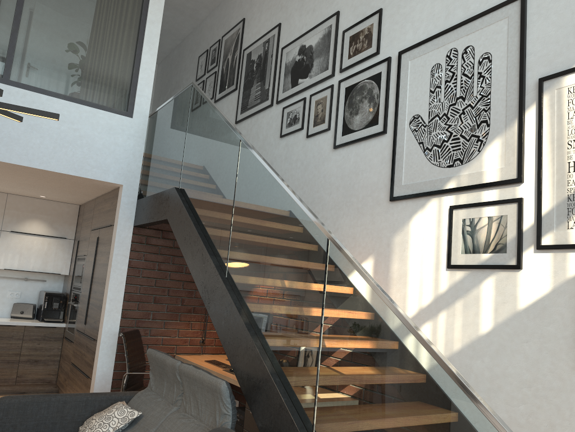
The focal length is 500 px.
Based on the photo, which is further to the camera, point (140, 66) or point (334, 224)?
point (140, 66)

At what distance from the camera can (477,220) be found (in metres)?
3.06

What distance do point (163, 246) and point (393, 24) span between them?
3081 mm

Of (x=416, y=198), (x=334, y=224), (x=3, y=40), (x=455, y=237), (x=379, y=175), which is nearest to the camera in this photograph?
(x=455, y=237)

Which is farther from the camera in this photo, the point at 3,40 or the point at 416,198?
the point at 3,40

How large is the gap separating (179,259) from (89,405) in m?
2.02

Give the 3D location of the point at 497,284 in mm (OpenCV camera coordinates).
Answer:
(1222, 396, 2894)

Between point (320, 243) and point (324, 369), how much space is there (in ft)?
1.94

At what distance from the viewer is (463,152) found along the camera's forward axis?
10.6 feet

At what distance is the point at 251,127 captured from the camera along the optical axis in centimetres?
586

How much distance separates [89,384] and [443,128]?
4.03m

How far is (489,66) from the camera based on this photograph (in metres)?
3.17

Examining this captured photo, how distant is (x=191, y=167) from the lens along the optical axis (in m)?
4.06

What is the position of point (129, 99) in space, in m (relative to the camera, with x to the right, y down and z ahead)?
(-1.62, -1.20, 5.14)

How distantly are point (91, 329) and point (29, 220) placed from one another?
2111 mm

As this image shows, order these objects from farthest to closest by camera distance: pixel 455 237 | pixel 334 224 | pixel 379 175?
pixel 334 224 → pixel 379 175 → pixel 455 237

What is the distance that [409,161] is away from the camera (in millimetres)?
3616

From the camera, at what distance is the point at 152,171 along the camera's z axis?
494 centimetres

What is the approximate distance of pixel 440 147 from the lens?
3395 mm

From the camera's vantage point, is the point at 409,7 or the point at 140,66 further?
the point at 140,66

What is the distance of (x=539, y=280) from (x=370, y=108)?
6.48 feet

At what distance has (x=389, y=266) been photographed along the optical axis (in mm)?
3635

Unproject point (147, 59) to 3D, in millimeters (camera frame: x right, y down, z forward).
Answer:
(-1477, -1643, 5249)
